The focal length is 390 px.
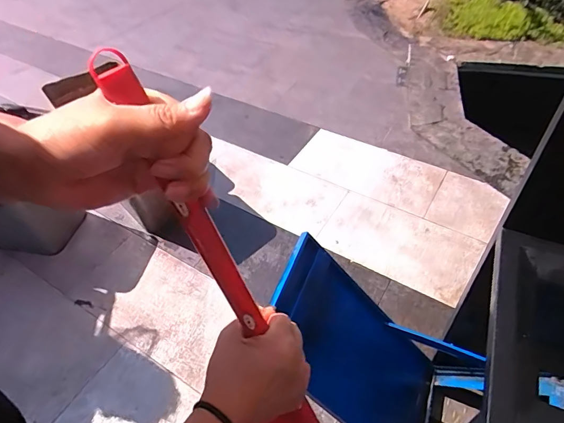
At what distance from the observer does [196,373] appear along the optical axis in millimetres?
1128

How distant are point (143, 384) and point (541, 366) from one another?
3.295 feet

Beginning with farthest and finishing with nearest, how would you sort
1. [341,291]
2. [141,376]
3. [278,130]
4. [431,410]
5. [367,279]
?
[278,130]
[367,279]
[141,376]
[431,410]
[341,291]

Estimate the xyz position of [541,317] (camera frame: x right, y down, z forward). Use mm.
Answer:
(576, 236, 869)

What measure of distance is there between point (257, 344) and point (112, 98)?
22.8cm

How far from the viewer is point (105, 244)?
1.45 meters

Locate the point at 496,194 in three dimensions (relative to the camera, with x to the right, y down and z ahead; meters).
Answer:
(0.842, -0.067, 1.519)

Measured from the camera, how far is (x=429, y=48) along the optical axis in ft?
7.59

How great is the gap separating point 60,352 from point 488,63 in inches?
95.86

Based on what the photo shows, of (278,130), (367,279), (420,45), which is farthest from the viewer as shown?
(420,45)

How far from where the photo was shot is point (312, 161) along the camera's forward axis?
1704 mm

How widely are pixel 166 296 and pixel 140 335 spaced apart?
0.14 metres

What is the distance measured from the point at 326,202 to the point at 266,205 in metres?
0.25

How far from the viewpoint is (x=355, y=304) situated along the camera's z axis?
0.92 metres

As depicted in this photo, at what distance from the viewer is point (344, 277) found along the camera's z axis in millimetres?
895

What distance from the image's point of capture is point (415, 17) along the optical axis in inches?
100.32

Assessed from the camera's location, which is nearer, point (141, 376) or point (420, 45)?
point (141, 376)

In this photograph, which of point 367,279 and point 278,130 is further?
point 278,130

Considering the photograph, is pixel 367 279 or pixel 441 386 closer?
pixel 441 386

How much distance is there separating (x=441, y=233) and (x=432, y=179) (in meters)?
0.29

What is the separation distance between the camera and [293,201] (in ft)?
5.03

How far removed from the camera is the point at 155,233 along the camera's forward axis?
1453 millimetres

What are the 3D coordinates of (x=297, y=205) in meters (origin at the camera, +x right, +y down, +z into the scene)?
(0.060, -0.022, 1.512)
